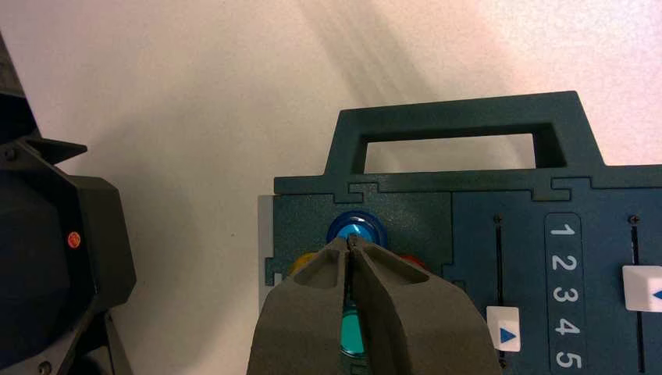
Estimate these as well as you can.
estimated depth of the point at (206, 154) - 31.2 cm
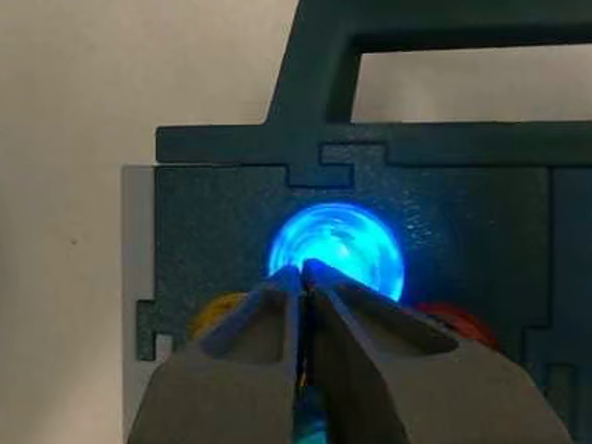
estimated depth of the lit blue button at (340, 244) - 15.3 cm
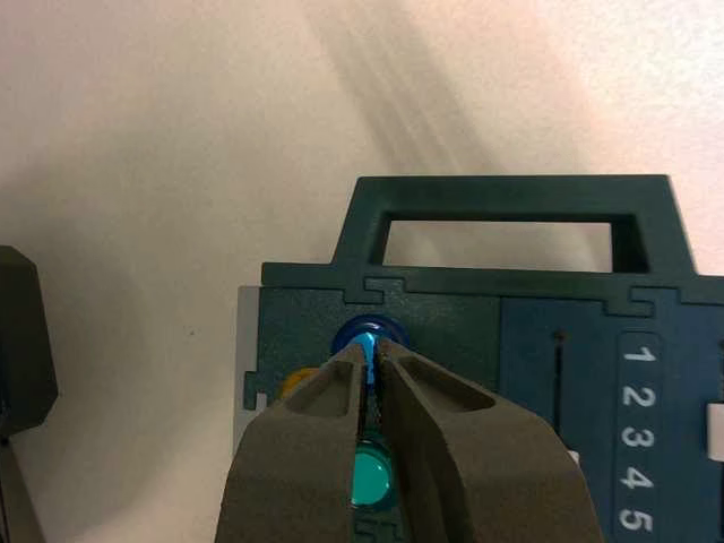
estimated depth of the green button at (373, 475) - 18.8 cm
